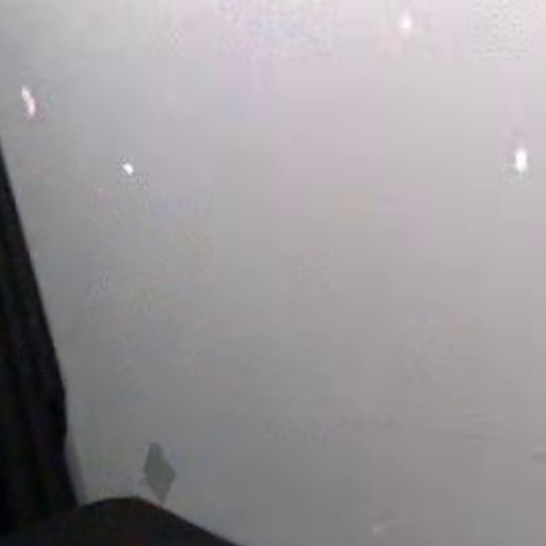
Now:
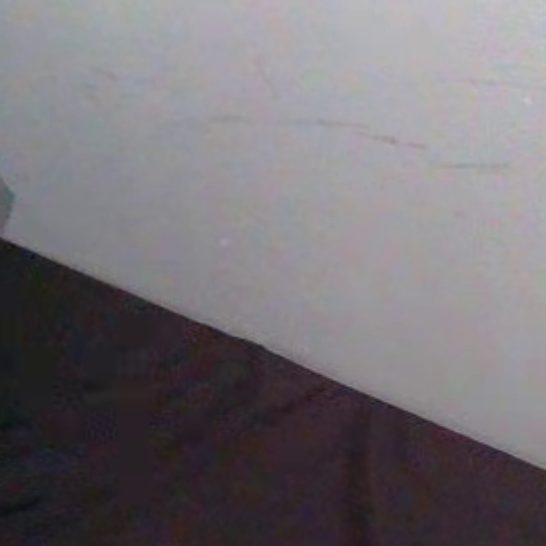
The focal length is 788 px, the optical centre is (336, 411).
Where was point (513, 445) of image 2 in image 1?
out of view
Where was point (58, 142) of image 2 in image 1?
[219, 431]
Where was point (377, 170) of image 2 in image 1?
[529, 481]
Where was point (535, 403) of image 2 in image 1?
out of view
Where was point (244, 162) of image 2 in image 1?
[396, 463]
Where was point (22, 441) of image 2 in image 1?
out of view
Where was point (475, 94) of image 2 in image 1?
out of view
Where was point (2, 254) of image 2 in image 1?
[163, 524]
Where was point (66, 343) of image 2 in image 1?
out of view
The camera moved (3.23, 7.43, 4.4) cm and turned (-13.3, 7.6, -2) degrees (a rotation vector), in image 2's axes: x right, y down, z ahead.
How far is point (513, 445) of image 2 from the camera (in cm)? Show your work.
In image 1: out of view, so can't triangulate
Depth ≈ 49.8 cm
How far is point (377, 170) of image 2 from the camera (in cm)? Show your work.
In image 1: (529, 481)
Lens distortion: small
Corrected for the turn = (529, 481) rotated by (13.3, -7.6, 2) degrees = (422, 302)
Parallax in y = 302 - 170 = 132 px
Pixels from centre = 302 - 411 = -109 px
Depth = (focal length × move down - pixels from centre × move ahead) / parallax = (788 × 7.43 - (-109) × 4.4) / 132 = (5854.84 - (-479.6)) / 132 = 6334.44 / 132 = 48.0 cm
